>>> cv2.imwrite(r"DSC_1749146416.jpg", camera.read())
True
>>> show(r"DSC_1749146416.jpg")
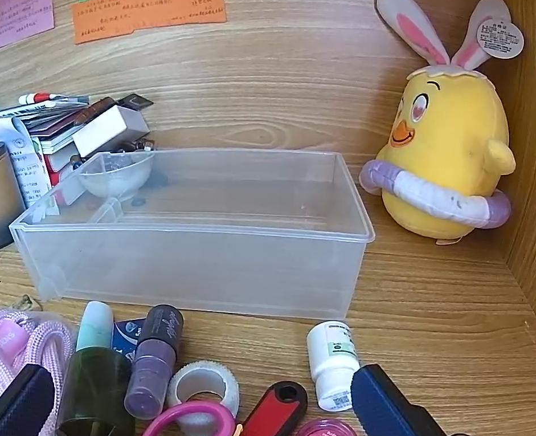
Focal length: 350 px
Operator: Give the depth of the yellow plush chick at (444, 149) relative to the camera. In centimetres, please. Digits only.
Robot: 27.8
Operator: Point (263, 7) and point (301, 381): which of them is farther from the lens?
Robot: point (263, 7)
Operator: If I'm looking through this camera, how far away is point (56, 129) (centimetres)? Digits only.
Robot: 35.0
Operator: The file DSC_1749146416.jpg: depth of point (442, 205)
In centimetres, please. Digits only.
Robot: 26.4
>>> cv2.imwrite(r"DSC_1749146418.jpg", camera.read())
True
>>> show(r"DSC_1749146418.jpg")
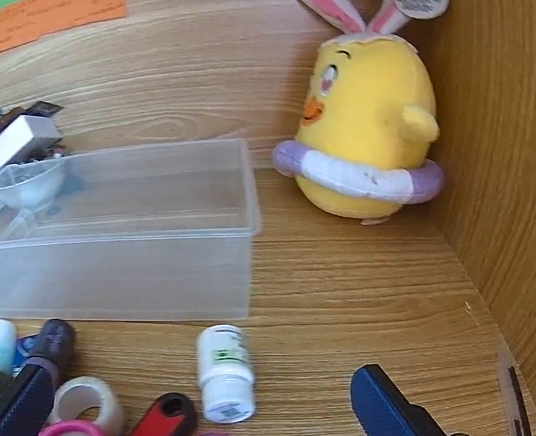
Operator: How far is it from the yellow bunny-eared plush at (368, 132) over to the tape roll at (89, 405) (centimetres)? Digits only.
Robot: 26.8
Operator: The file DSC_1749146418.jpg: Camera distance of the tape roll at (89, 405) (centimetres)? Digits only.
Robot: 15.5
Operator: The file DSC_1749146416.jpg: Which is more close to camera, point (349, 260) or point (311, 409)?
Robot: point (311, 409)
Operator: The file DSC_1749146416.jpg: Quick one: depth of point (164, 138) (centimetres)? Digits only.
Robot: 45.3
